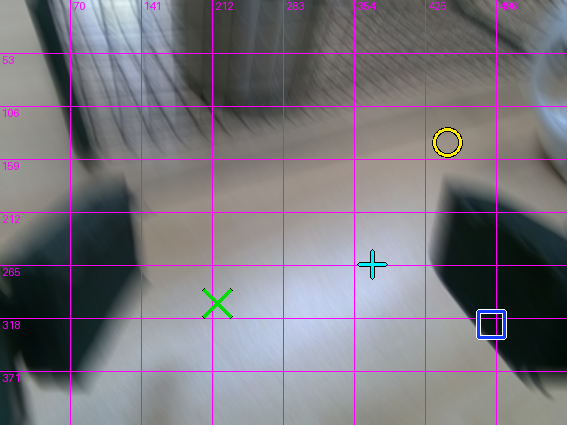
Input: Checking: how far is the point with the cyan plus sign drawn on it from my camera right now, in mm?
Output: 172 millimeters
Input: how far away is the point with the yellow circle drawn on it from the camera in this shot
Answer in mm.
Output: 239 millimeters
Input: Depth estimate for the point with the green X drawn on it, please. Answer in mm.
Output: 149 millimeters
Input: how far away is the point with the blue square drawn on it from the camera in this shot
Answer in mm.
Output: 87 millimeters
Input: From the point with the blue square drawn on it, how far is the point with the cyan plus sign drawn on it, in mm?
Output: 85 millimeters
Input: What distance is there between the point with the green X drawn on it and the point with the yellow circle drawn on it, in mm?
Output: 173 millimeters
